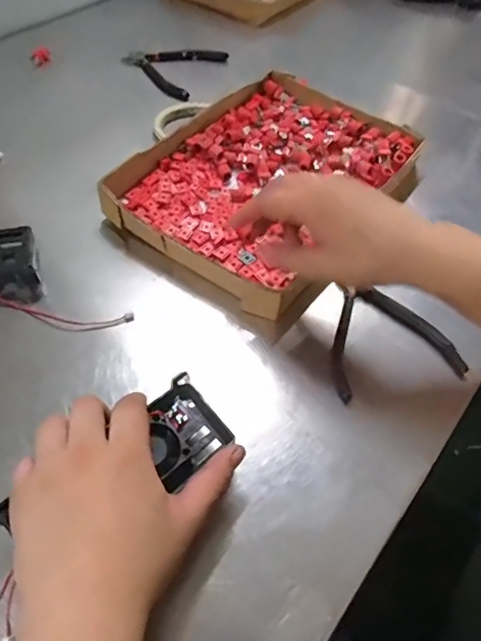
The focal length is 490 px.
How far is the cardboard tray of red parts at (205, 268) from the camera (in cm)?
53.8
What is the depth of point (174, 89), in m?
0.70
